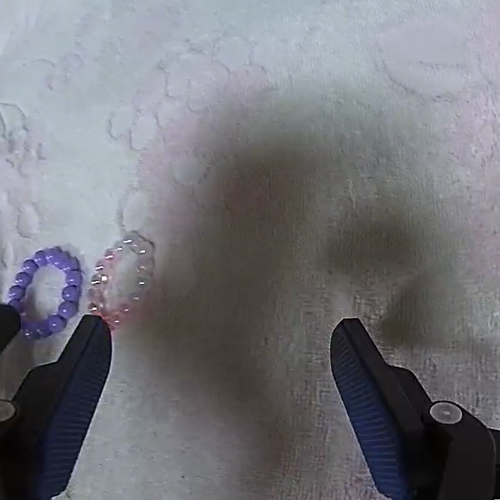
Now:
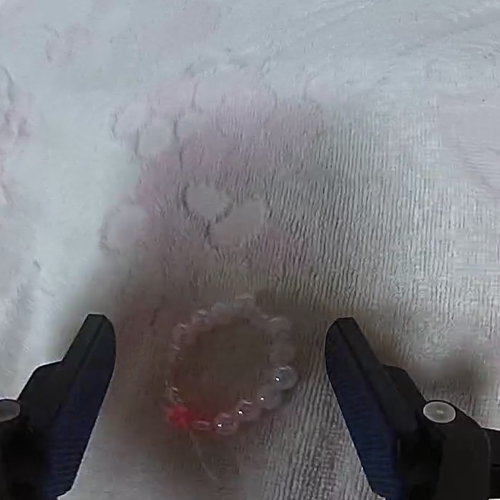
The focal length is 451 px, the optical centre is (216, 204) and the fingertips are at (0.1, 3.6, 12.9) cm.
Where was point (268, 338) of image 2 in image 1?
[258, 272]
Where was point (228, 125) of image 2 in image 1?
[195, 104]
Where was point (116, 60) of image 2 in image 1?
[104, 73]
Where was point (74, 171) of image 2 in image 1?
[87, 176]
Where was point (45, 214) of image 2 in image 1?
[72, 218]
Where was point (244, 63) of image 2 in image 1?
[200, 48]
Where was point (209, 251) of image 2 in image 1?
[198, 211]
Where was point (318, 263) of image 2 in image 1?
[284, 197]
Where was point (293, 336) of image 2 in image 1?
[274, 264]
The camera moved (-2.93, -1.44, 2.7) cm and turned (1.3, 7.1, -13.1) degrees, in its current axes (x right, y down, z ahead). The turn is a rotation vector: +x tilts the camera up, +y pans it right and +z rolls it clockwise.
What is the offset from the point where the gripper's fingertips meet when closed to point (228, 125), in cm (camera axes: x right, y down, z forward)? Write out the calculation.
Match in image 1: (195, 104)
Lens distortion: small
With the camera's turn undone = (195, 104) rotated by (-1.3, -7.1, 13.1) degrees = (161, 105)
Shift in x = 161 − 228 = -67 px
Pixels from centre = 161 − 216 = -55 px
Depth = (focal length × move right − pixels from centre × move ahead) ÷ shift = (451 × (-2.93) − (-55) × 2.7) ÷ (-67) = (-1321.43 − (-148.5)) ÷ (-67) = -1172.93 ÷ (-67) = 17.5 cm
Right of the camera = (x − centre x) × depth ÷ focal length = (228 − 216) × 17.5 ÷ 451 = 0.5 cm
Down from the camera = (y − centre y) × depth ÷ focal length = (125 − 204) × 17.5 ÷ 451 = -3.1 cm
From the fingertips = (right, down, depth) − fingertips = (0.5, -3.1, 17.5) − (0.1, 3.6, 12.9) = (0.4, -6.7, 4.6) cm
Between the fingers? no
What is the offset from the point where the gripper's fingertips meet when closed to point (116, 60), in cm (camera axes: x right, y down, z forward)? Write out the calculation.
Match in image 1: (104, 73)
Lens distortion: small
With the camera's turn undone = (104, 73) rotated by (-1.3, -7.1, 13.1) degrees = (77, 51)
Shift in x = 77 − 116 = -39 px
Pixels from centre = 77 − 216 = -139 px
Depth = (focal length × move right − pixels from centre × move ahead) ÷ shift = (451 × (-2.93) − (-139) × 2.7) ÷ (-39) = (-1321.43 − (-375.3)) ÷ (-39) = -946.13 ÷ (-39) = 24.3 cm
Right of the camera ≈ -5.6 cm
Down from the camera ≈ -8.2 cm
From the fingertips = (right, down, depth) − fingertips = (-5.6, -8.2, 24.3) − (0.1, 3.6, 12.9) = (-5.7, -11.8, 11.4) cm
Between the fingers? no
